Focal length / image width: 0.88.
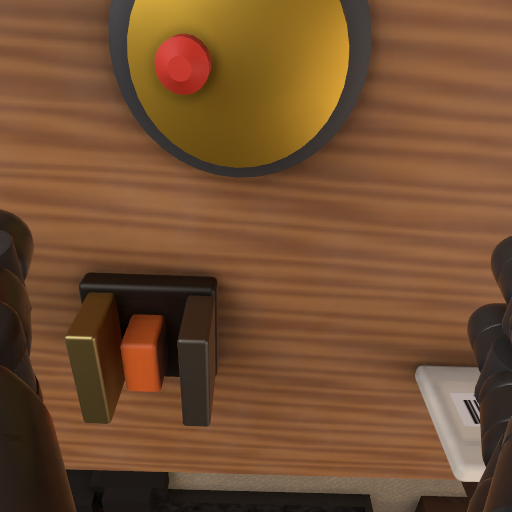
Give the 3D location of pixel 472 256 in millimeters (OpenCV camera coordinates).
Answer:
(175, 0, 367)

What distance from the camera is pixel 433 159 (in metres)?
0.325

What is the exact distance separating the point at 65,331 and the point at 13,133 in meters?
0.179

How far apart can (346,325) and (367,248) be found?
80 mm

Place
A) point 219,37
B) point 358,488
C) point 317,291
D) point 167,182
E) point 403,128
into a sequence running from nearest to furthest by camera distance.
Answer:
point 219,37 < point 403,128 < point 167,182 < point 317,291 < point 358,488

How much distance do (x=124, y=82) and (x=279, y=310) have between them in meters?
0.217

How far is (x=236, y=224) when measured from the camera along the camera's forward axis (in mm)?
353

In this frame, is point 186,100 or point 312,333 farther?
point 312,333

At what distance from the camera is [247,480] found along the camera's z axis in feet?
5.633

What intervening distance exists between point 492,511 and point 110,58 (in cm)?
30.4

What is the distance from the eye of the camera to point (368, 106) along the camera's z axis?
30.7 cm

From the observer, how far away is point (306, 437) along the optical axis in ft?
1.585

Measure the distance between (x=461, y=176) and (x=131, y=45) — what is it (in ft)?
0.788

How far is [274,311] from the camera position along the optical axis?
39.7cm

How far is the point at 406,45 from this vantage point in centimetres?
28.7

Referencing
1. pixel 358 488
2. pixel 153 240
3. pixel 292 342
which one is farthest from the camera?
pixel 358 488

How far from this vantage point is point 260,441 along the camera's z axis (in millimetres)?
487

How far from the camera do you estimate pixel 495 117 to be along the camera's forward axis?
31.0 centimetres

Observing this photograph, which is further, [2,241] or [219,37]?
[219,37]

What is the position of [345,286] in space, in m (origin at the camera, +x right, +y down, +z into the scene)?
(0.075, 0.026, 0.383)

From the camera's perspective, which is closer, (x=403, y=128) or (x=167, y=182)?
(x=403, y=128)

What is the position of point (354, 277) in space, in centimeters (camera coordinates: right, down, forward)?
(8.2, 1.8, 37.8)
